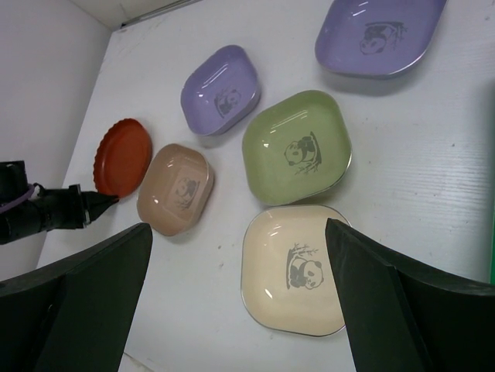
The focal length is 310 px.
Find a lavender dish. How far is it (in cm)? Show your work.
Location: (220, 92)
Edge pixels: (186, 120), (252, 66)
Size in the image = sqrt((252 - 186)^2 + (120 - 66)^2) = 85 px
True size: about 14.1 cm
Distance = focal length * true size / size in the image = 310 * 14.1 / 85 = 51.4 cm
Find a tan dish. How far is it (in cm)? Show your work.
Location: (178, 184)
Edge pixels: (157, 230), (192, 149)
Size in the image = sqrt((192 - 157)^2 + (230 - 149)^2) = 88 px
True size: about 14.6 cm
Distance = focal length * true size / size in the image = 310 * 14.6 / 88 = 51.4 cm
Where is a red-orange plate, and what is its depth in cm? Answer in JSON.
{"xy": [122, 158], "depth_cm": 64.4}
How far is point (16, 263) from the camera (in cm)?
72.4
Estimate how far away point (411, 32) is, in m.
0.378
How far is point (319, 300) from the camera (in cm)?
36.0
